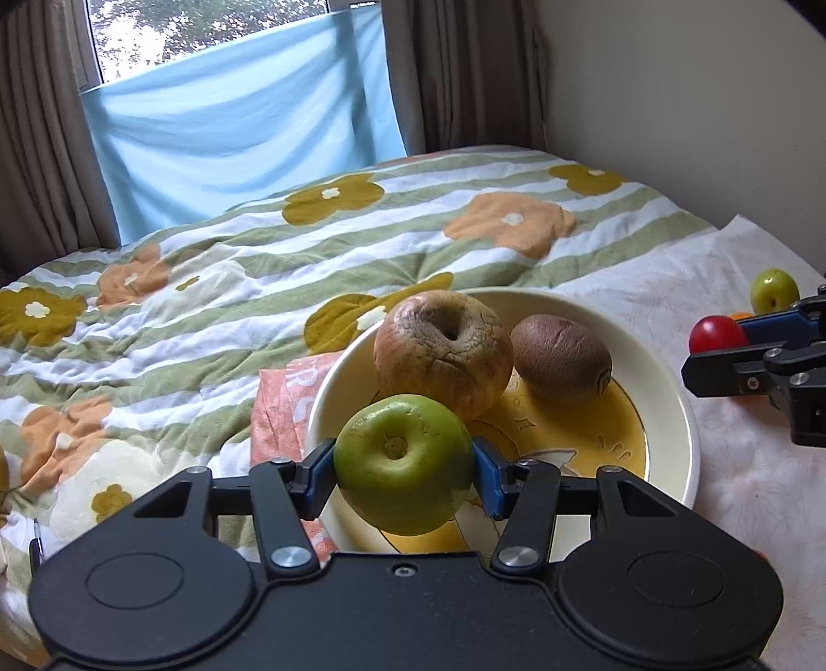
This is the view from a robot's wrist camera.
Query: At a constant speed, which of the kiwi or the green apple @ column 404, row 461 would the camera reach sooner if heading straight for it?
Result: The green apple
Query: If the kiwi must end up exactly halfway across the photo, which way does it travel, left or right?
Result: Left
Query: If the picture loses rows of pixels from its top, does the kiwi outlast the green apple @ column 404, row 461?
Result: No
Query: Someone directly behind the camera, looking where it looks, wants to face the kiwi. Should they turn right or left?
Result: Right
